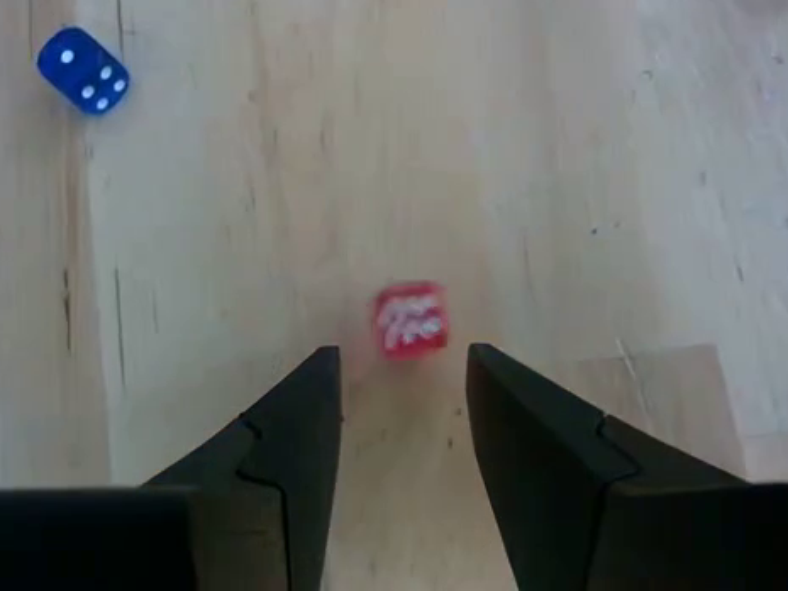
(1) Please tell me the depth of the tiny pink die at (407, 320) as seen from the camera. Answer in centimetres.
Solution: 12.3 centimetres
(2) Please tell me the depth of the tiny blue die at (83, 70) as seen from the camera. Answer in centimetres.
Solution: 12.2 centimetres
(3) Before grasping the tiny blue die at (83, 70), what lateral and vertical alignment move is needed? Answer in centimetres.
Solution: Left 7.3 centimetres, then up 5.8 centimetres
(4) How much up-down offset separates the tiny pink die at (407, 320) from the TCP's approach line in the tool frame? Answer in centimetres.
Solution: Up 0.5 centimetres
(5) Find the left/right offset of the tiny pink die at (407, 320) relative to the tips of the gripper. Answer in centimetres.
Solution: Left 0.1 centimetres
